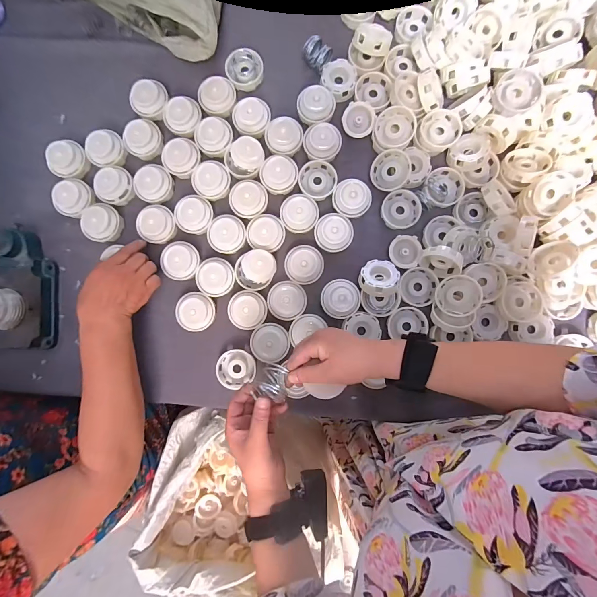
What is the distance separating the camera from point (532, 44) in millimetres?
479

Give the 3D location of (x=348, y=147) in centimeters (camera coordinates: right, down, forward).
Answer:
(8.4, -25.1, 50.5)

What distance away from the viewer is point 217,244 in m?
0.480

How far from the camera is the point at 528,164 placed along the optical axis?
0.459 m

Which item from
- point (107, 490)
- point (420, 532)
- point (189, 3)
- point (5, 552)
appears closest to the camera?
point (420, 532)

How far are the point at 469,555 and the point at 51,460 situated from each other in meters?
0.540

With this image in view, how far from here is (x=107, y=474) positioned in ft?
1.253

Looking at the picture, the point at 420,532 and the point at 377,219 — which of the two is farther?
the point at 377,219

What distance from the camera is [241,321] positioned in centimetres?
47.3

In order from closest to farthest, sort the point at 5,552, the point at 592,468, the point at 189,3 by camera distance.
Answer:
the point at 592,468 < the point at 5,552 < the point at 189,3

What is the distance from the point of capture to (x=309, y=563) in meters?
0.327

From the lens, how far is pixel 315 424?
0.744 metres

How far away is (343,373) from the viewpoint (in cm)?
32.4

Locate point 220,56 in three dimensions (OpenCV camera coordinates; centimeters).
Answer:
(-12.9, -39.9, 50.4)

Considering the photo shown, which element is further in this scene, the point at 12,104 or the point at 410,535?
the point at 12,104

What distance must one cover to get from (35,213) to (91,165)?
12.6 cm

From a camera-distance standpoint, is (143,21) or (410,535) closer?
(410,535)

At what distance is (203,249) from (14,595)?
0.448 meters

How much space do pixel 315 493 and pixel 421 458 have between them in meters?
0.156

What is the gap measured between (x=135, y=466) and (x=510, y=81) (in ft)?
2.474

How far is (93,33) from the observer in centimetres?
51.8

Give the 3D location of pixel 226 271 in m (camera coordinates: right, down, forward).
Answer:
(-0.113, -0.042, 0.477)

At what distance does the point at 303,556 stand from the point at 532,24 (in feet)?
2.555
